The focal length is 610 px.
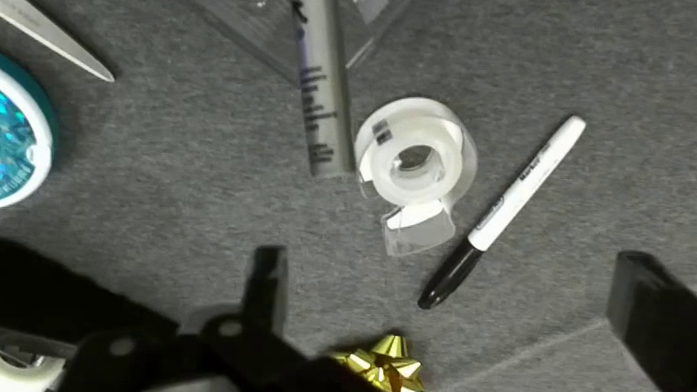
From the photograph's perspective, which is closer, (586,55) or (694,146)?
(586,55)

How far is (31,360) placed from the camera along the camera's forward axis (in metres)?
0.288

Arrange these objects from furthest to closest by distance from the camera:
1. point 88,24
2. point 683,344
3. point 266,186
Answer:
point 266,186, point 88,24, point 683,344

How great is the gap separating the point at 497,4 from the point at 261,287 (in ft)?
0.640

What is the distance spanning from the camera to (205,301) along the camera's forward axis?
1.139 ft

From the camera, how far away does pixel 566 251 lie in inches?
14.23

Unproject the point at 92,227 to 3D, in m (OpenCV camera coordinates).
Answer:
(-0.131, 0.016, 0.310)

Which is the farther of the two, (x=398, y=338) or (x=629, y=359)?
(x=629, y=359)

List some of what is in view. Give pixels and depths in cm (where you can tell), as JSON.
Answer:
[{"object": "black cap", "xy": [453, 273], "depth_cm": 34.4}, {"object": "clear tape roll", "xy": [415, 163]}]

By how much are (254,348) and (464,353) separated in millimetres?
317

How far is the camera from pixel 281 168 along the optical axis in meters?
0.303

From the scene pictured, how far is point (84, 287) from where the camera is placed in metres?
0.324

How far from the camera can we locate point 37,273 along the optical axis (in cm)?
31.0

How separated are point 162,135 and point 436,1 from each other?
0.458ft

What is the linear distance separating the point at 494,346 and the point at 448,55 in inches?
8.19

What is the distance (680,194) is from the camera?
0.349 metres

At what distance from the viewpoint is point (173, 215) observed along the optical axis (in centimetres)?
31.2

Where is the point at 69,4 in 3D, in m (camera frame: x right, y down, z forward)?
(-0.113, -0.078, 0.248)
